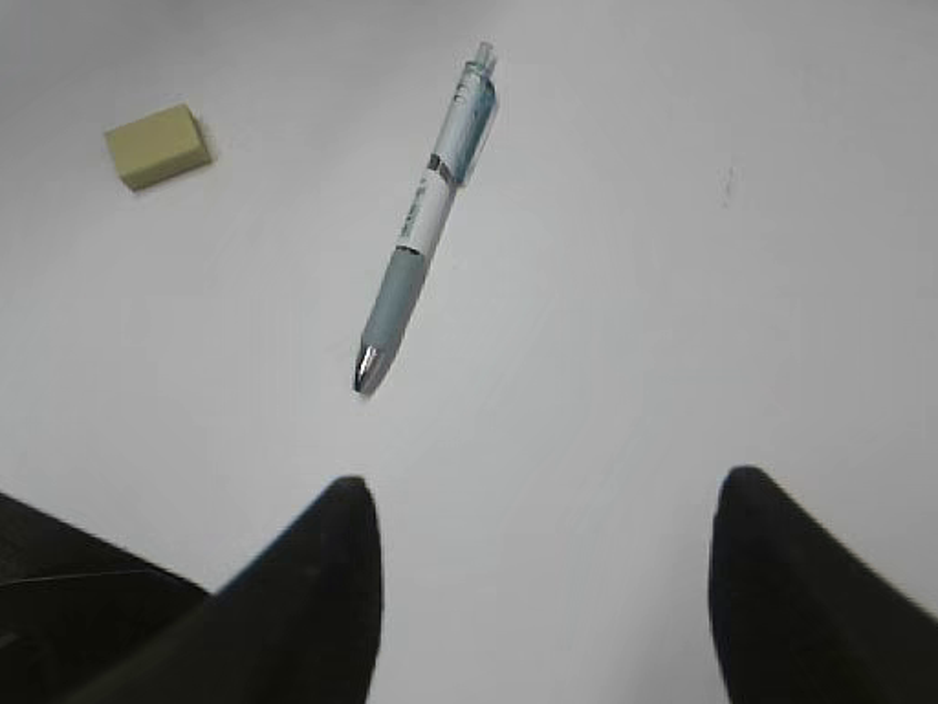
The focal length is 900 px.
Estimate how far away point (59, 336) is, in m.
0.321
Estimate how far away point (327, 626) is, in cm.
9.5
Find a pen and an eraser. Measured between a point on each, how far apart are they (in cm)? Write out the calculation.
Pen: at (475, 101), depth ≈ 34.4 cm
Eraser: at (158, 147), depth ≈ 33.2 cm
Difference across the image ≈ 11.7 cm
Depth difference = 34.4 − 33.2 = 1.2 cm
Total distance = √(difference across the image² + depth difference²) = √(11.7² + 1.2²) = 11.8 cm
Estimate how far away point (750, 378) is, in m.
0.317
